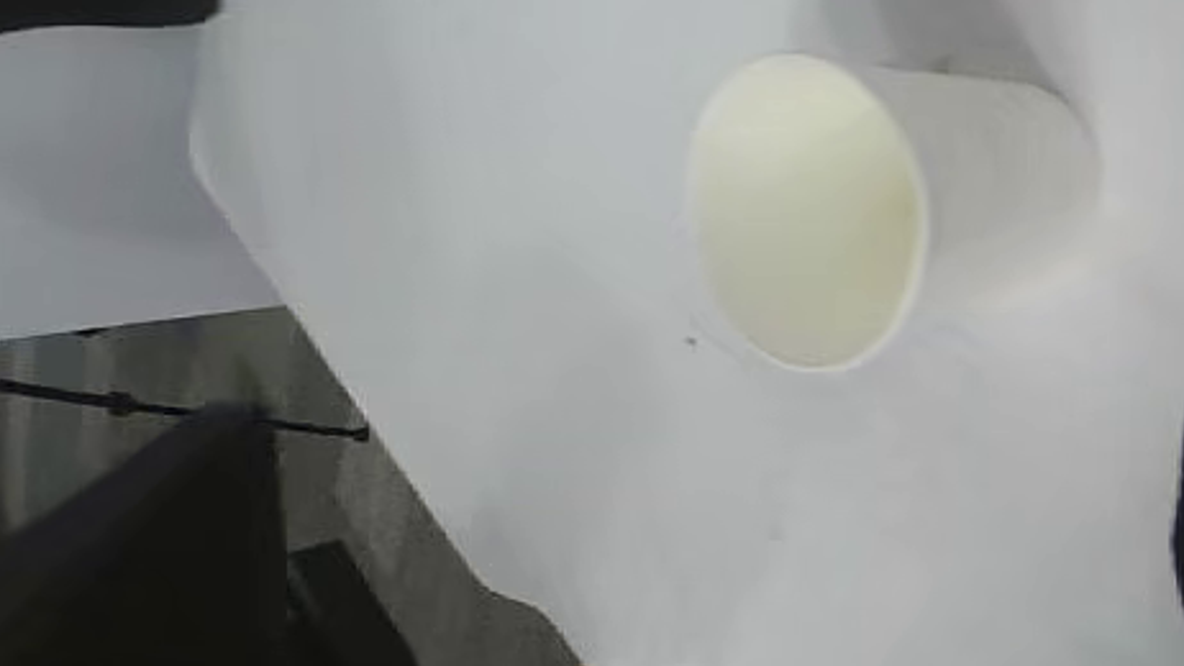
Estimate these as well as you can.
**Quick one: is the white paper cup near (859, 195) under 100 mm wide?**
yep

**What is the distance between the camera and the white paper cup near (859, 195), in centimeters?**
~32.5 cm

